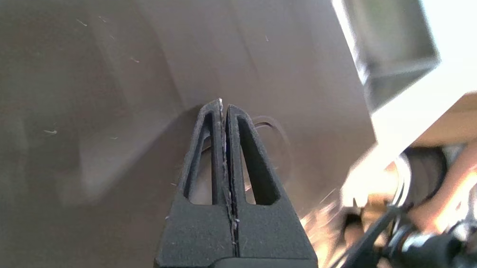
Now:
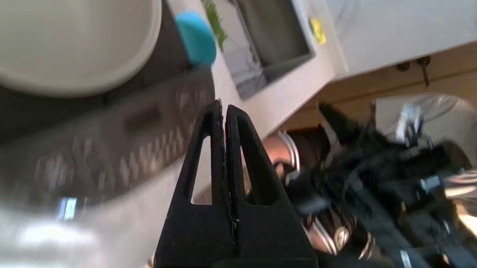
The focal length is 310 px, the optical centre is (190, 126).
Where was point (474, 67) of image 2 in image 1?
out of view
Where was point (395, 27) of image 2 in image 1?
out of view
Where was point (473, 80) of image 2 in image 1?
out of view
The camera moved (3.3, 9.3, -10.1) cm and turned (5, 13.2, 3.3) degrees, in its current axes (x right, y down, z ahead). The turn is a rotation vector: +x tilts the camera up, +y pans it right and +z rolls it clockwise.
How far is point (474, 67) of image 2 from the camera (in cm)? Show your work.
Match in image 1: out of view, so can't triangulate
Depth by eye ≈ 122.5 cm
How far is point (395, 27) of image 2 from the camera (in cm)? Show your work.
Match in image 1: out of view, so can't triangulate
Depth by eye ≈ 93.5 cm
